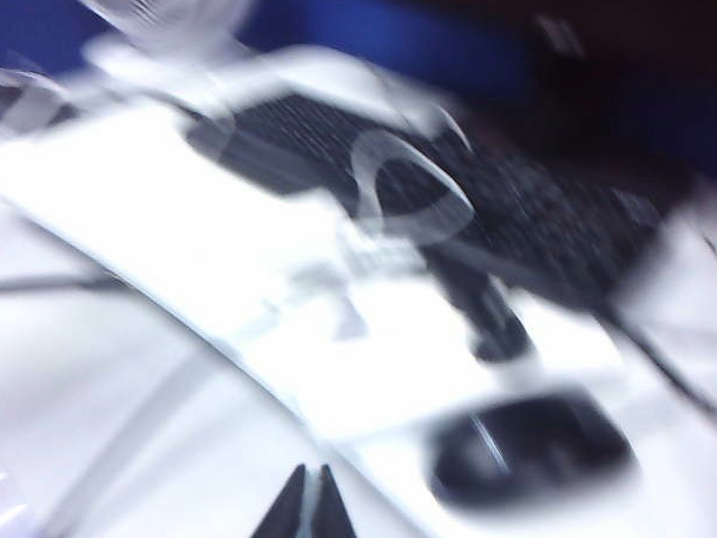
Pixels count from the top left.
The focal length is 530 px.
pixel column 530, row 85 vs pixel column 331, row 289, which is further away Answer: Pixel column 530, row 85
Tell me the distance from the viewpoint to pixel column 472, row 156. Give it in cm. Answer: About 45.6 centimeters
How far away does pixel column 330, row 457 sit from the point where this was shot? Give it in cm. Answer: About 34.2 centimeters
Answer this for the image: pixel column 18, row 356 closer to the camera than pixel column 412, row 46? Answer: Yes
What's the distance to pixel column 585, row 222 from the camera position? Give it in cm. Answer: About 37.9 centimeters
